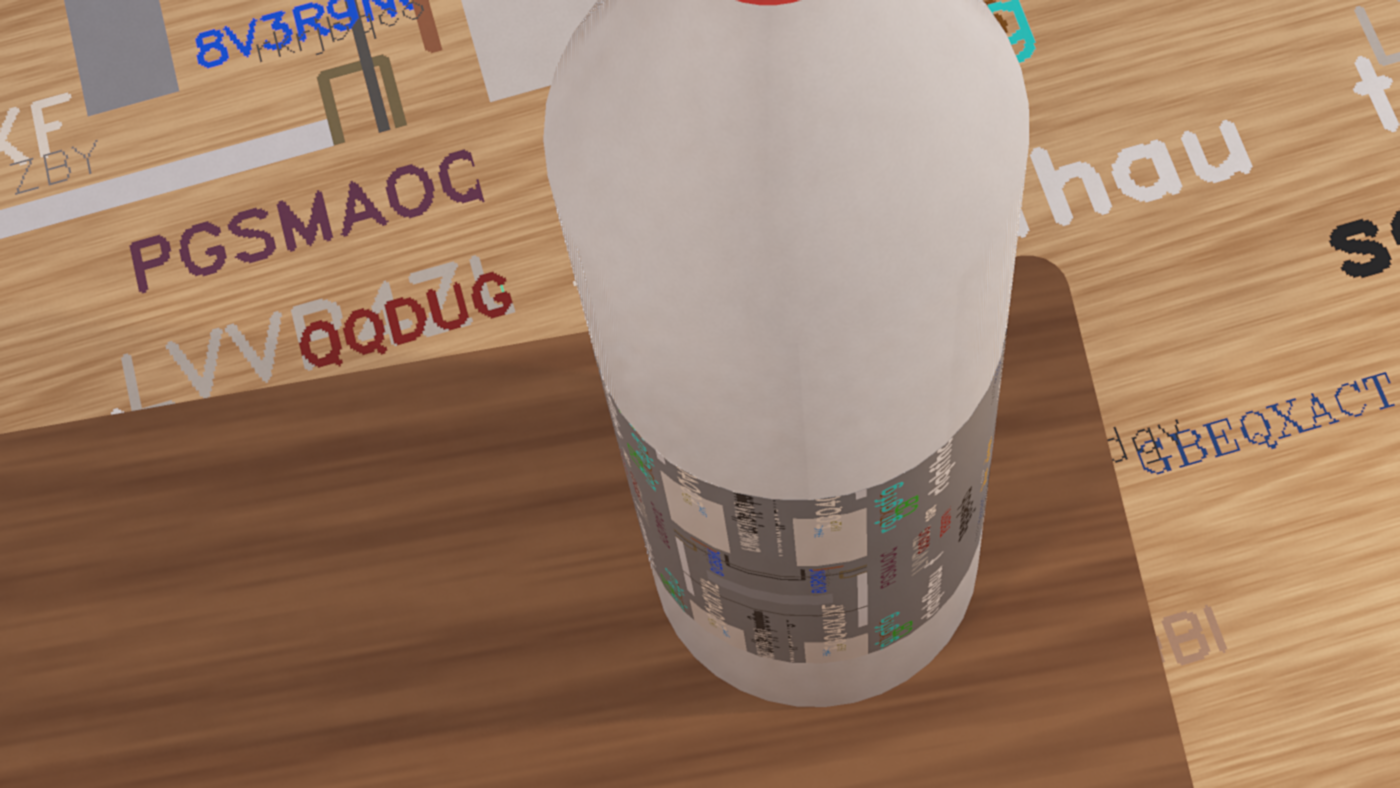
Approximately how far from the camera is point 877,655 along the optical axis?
0.596 metres

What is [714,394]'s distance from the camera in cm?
44.3

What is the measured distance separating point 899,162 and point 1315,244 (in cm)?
30.7

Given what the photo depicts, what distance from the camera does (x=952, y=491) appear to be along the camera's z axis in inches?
20.53

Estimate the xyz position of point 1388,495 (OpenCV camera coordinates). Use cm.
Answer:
(18.5, 2.7, 64.1)

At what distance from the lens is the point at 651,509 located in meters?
0.542

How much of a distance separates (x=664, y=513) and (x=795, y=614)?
0.046m

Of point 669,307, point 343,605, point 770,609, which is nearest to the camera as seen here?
point 669,307

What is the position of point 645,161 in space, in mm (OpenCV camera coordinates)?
(-9, -39, 403)

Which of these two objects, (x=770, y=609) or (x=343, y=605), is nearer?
(x=770, y=609)

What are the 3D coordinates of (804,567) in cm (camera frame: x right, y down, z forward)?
(2.3, 3.8, 52.5)

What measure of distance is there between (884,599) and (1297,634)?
0.445 ft

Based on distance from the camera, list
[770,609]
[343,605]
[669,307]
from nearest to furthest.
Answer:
[669,307] < [770,609] < [343,605]

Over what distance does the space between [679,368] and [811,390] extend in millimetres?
25

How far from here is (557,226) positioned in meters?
0.690

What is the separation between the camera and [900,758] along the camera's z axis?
0.622 metres

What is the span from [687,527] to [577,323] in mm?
163

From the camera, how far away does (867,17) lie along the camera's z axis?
38.2 centimetres

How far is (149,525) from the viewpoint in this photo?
2.171 ft

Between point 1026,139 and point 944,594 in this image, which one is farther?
point 944,594

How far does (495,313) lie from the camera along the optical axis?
68.1 centimetres

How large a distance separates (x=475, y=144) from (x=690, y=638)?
172 mm
